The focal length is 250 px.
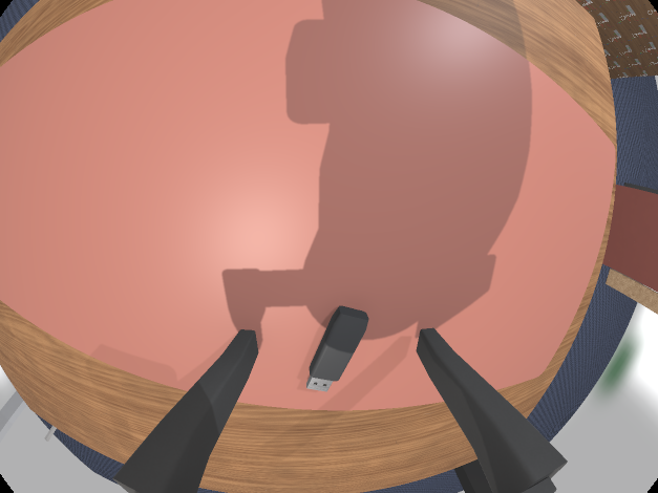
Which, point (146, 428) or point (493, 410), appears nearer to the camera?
point (493, 410)

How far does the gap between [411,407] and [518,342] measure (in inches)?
3.75

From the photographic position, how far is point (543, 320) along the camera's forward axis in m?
0.140

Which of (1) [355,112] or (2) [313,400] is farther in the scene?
(2) [313,400]

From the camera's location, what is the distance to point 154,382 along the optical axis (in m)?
0.125

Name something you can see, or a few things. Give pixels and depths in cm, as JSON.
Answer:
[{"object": "plug", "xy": [337, 347], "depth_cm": 11.1}]

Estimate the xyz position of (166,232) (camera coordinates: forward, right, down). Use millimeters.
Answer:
(96, -73, -6)

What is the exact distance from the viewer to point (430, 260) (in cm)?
11.2

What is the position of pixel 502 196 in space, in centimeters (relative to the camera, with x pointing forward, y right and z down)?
(10.6, 8.9, -2.6)

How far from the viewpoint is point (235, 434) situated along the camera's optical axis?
0.146 metres

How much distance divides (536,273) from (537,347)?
0.086m

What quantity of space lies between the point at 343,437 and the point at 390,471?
122 millimetres

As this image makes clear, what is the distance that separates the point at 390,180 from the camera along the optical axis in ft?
0.325

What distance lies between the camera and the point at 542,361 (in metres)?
0.159

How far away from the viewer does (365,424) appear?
0.151 meters

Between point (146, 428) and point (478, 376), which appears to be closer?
point (478, 376)

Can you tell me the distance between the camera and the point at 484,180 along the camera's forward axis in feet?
0.336

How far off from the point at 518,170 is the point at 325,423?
0.200 m
